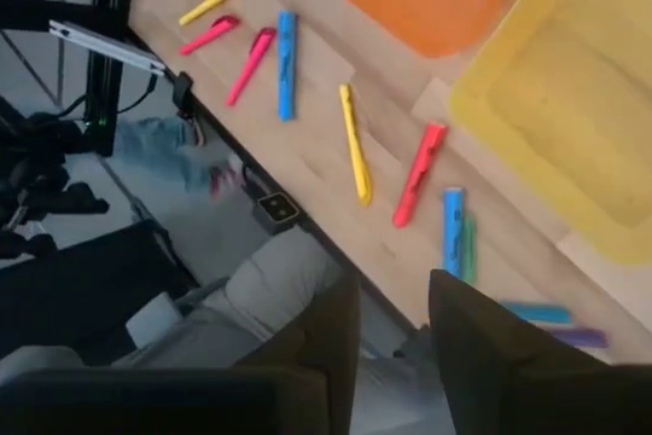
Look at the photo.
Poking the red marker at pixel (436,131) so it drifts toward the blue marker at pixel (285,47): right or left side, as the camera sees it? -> right
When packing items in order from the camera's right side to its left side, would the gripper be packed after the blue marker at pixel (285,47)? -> no
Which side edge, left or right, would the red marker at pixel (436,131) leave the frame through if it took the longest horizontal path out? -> left
